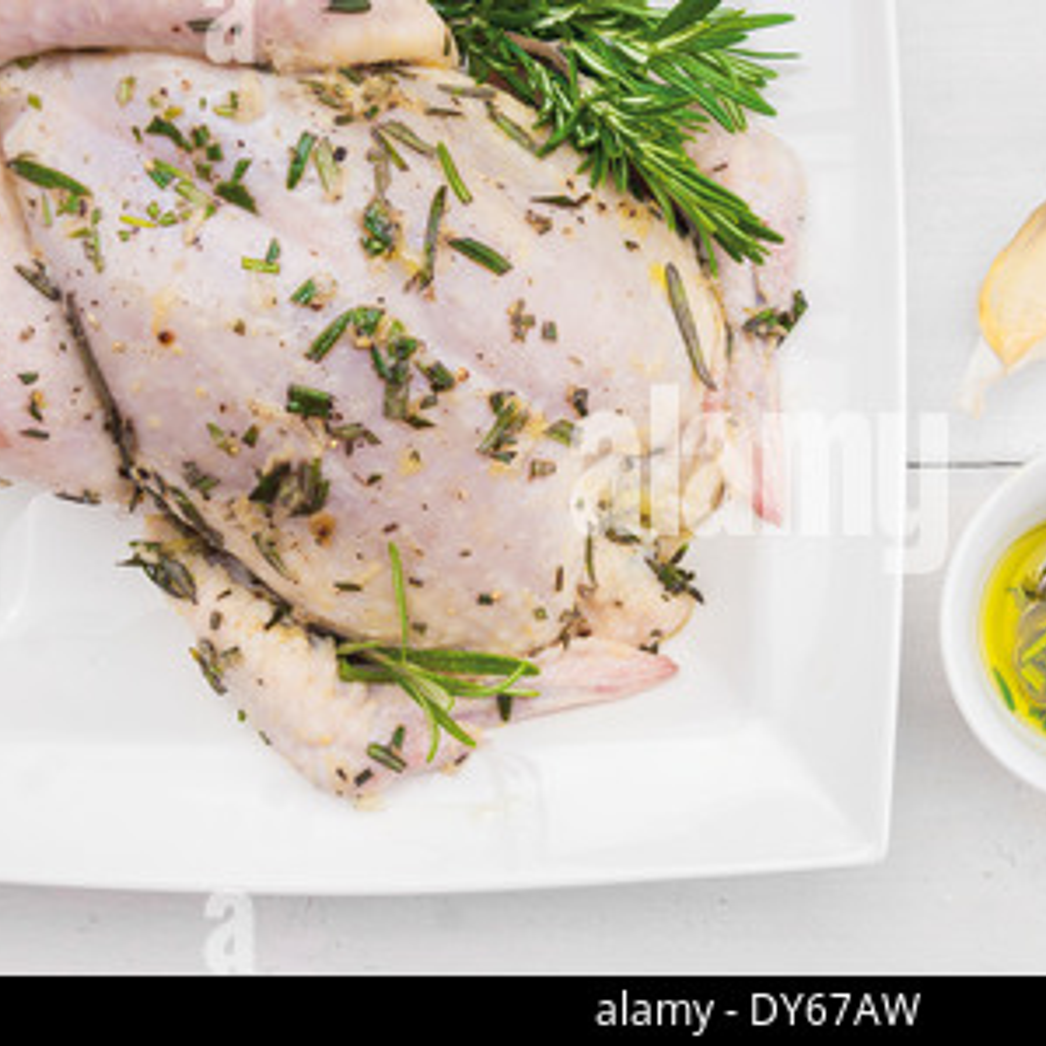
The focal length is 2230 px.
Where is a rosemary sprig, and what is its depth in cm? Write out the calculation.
Pixel: (435, 673)
Edge pixels: (348, 645), (505, 708)
Apparent size = sqrt((505 - 348)**2 + (708 - 645)**2) = 169 px
Actual size ~ 3.4 cm
Depth = focal length * actual size / apparent size = 2230 * 3.4 / 169 = 44.9 cm
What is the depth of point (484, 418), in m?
0.420
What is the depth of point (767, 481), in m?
0.452
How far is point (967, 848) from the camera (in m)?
0.489
